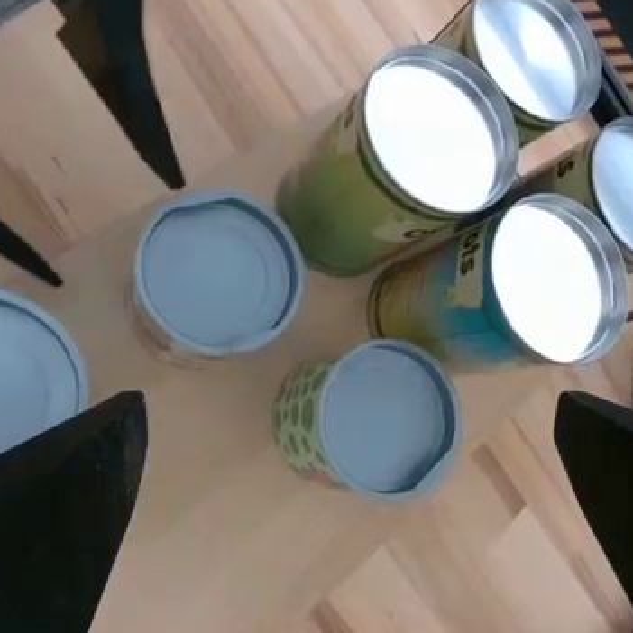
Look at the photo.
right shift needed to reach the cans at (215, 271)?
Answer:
No.
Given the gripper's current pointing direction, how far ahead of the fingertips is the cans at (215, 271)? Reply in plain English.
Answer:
Ignoring sideways offset, the cans at (215, 271) is ahead of the fingertips along the tool axis by 115 mm.
